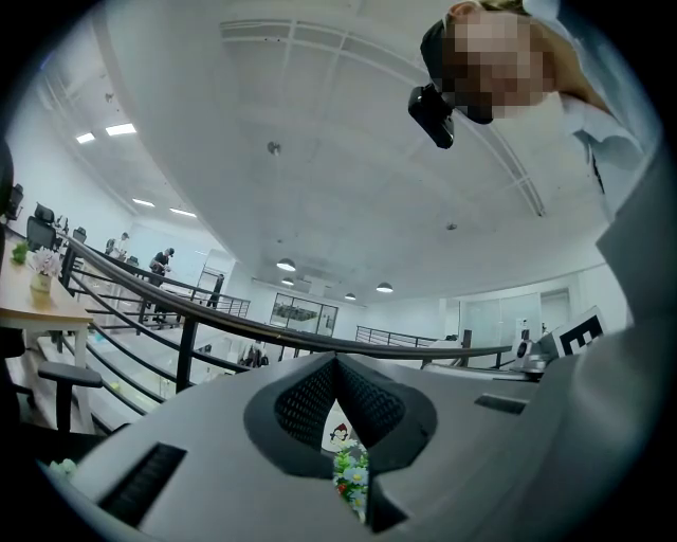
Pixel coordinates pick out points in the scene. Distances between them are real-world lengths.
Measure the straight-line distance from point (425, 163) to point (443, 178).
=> around 0.446 metres
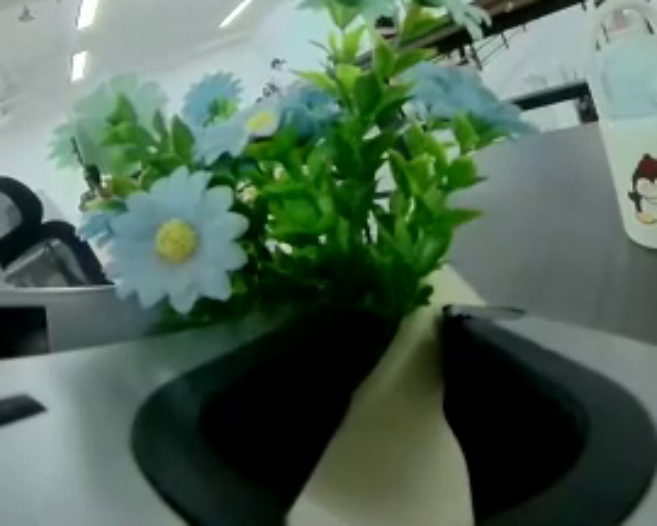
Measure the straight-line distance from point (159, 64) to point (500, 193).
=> around 6.332 metres
